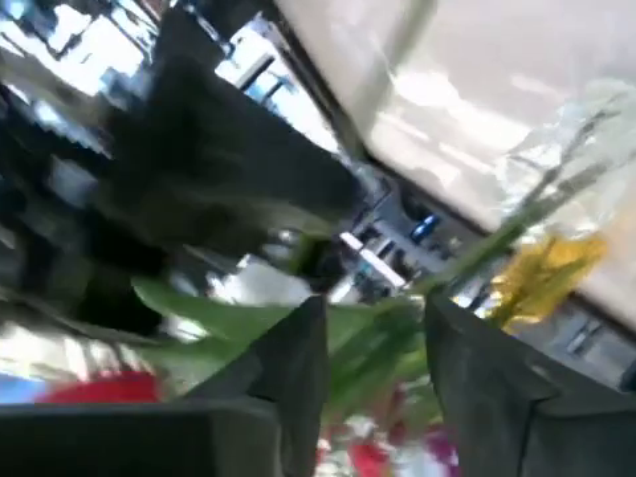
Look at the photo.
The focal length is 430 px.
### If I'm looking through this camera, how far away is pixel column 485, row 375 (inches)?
3 in

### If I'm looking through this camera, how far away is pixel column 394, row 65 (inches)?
19 in

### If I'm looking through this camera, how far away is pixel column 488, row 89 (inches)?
15 in

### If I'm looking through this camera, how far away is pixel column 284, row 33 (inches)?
26 in

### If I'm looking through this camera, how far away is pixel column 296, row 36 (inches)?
26 in

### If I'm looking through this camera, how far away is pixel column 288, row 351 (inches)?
3 in

